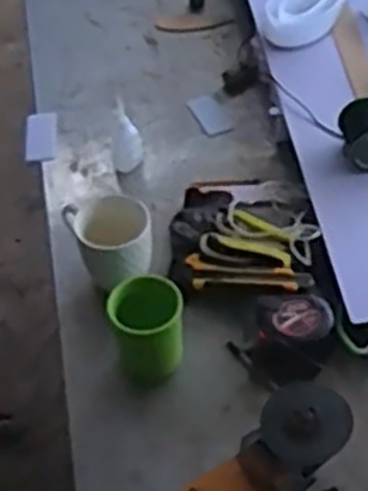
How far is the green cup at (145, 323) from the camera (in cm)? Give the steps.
Endpoints: (145, 274), (146, 385)
Actual size ≈ 11.8 cm
Apparent size = sqrt((146 - 145)^2 + (385 - 274)^2) = 111 px
Focal length ≈ 910 px
Distance = focal length * actual size / apparent size = 910 * 11.8 / 111 = 96.7 cm
